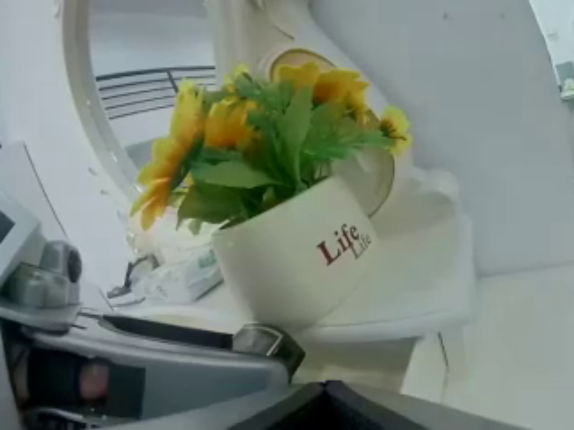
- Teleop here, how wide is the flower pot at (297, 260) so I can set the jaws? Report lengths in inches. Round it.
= 3
